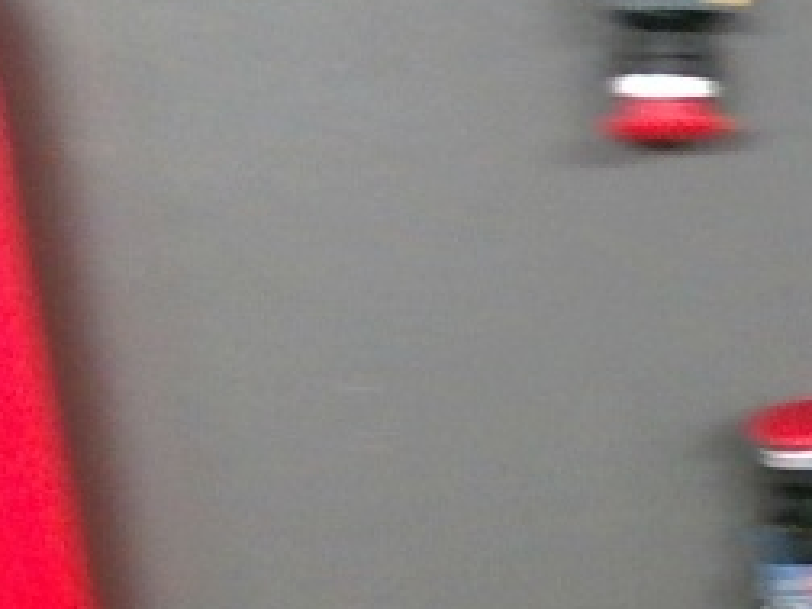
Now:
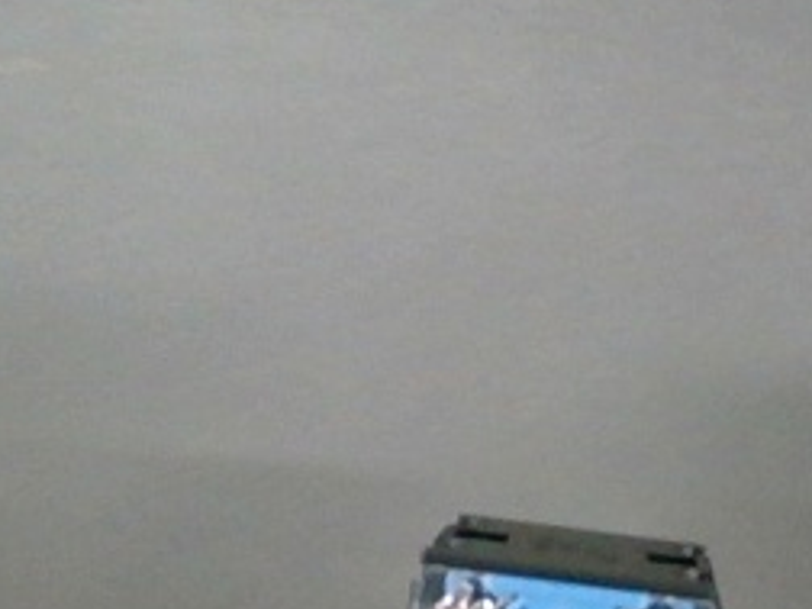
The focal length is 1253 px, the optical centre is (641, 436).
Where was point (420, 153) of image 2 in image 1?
out of view
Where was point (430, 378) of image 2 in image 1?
out of view
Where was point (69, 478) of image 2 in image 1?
out of view
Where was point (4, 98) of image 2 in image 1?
out of view
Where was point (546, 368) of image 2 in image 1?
out of view
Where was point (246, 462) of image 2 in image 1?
out of view
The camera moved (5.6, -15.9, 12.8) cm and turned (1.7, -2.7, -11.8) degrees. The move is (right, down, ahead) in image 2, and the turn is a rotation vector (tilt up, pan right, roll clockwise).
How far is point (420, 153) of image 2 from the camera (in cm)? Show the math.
Same point in image 1: out of view, so can't triangulate
Depth ≈ 26.2 cm
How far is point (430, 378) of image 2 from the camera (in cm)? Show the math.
Same point in image 1: out of view, so can't triangulate
Depth ≈ 27.2 cm
